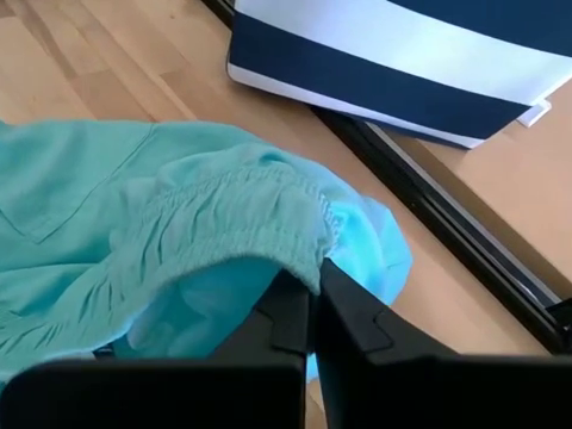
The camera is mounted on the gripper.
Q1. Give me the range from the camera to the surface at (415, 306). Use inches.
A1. 15.2 inches

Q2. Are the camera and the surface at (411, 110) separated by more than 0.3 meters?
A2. yes

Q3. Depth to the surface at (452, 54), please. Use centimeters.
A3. 38.0 centimeters

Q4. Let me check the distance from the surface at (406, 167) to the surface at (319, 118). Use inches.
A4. 5.0 inches

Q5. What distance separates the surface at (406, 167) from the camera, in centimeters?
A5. 48.8 centimeters

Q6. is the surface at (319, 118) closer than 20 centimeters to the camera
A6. no

